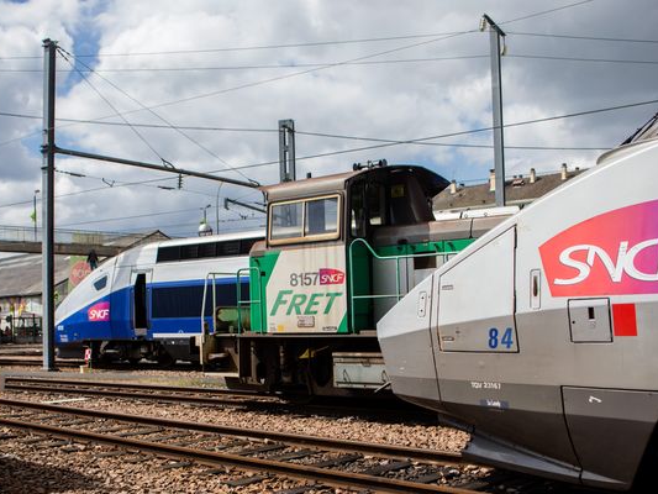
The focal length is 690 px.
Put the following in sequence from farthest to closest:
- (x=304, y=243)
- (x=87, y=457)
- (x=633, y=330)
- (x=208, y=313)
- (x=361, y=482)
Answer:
(x=208, y=313)
(x=304, y=243)
(x=87, y=457)
(x=361, y=482)
(x=633, y=330)

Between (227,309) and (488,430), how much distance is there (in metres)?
7.53

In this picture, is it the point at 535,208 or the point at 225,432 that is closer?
the point at 535,208

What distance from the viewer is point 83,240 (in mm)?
47231

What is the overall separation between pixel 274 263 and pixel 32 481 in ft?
14.9

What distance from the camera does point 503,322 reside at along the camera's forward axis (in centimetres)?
428

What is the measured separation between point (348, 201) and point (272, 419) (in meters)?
3.35

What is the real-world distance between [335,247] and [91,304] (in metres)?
13.6

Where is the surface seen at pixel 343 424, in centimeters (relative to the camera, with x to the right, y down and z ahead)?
(20, 241, 942)

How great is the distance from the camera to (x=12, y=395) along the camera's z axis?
1394 cm

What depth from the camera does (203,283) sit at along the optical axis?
60.3ft

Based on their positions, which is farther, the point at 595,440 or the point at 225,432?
the point at 225,432

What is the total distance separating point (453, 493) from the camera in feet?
17.7

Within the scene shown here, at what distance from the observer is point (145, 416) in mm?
10067

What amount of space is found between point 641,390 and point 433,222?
6.06m

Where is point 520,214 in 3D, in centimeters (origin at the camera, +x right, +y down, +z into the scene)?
(119, -20, 433)

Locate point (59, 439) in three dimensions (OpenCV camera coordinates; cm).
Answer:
(-344, 245, 887)

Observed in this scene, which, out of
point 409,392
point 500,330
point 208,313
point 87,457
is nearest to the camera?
point 500,330

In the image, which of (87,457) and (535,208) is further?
(87,457)

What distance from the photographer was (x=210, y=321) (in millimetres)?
18108

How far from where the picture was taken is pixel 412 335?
501 centimetres

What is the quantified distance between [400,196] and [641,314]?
6.61 metres

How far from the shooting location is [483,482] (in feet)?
19.4
